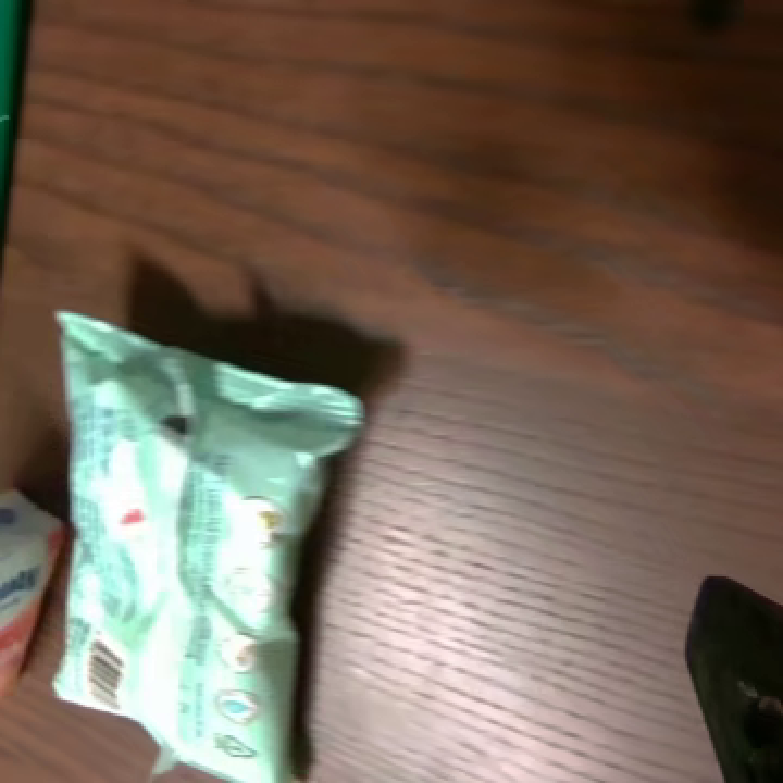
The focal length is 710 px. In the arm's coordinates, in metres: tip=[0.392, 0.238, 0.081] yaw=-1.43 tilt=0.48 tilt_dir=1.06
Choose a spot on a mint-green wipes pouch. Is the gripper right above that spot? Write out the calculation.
Mint-green wipes pouch: pixel (201, 553)
Spot straight below the gripper: (458, 478)
Gap right in the image ≈ -0.055 m
Gap up in the image ≈ -0.016 m
Image right, in the arm's axes = (cos(yaw), sin(yaw)) = (cos(-1.43), sin(-1.43)) = (0.140, -0.990)
Image up, in the arm's axes = (-sin(yaw), cos(yaw)) = (0.990, 0.140)
Move = gap right * image right + gap up * image up = -0.055 * (0.140, -0.990) + (-0.016) * (0.990, 0.140) = (-0.024, 0.052) m
Goal = tip + move = (0.392, 0.238) + (-0.024, 0.052) = (0.368, 0.290) m
Distance to move = sqrt((-0.024)^2 + 0.052^2) = 0.057 m
Lined up (within 0.02 m)? 0.057 >= 0.02, so no
